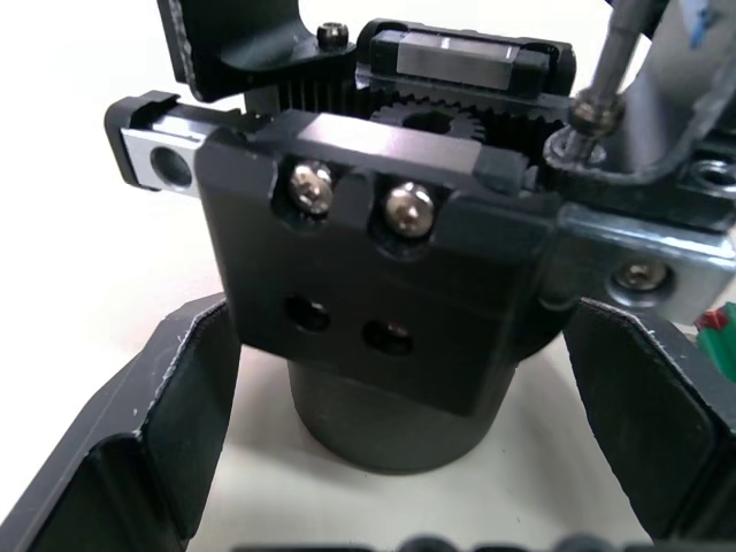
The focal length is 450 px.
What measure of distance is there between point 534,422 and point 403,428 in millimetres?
34

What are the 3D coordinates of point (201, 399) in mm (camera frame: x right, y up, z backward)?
(-27, -20, -72)

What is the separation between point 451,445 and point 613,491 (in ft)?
0.105

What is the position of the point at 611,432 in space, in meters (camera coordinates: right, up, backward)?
(0.042, -0.028, -0.078)

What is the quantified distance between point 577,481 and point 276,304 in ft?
0.227

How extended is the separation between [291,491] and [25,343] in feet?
0.234

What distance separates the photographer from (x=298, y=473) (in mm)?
86

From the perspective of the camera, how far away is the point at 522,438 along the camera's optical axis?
0.304 ft

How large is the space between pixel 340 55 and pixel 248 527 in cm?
7.9

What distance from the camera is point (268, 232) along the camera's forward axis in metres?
0.052

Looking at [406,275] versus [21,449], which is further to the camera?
[21,449]

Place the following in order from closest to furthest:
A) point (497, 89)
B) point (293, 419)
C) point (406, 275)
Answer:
point (406, 275) → point (497, 89) → point (293, 419)

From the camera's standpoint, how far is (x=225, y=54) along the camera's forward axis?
0.201ft

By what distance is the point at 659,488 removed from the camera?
0.065 meters

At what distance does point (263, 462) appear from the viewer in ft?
0.286

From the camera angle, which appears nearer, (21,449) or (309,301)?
(309,301)

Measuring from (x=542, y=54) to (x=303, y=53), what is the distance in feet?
0.121

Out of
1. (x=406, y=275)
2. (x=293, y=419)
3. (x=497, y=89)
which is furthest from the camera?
(x=293, y=419)

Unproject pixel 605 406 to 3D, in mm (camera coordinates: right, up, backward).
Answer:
(42, -24, -80)

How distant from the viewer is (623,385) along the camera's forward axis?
74 millimetres

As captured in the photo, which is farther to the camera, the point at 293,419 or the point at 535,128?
the point at 293,419

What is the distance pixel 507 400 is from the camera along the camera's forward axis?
0.325ft

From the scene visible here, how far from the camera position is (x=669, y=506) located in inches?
2.46
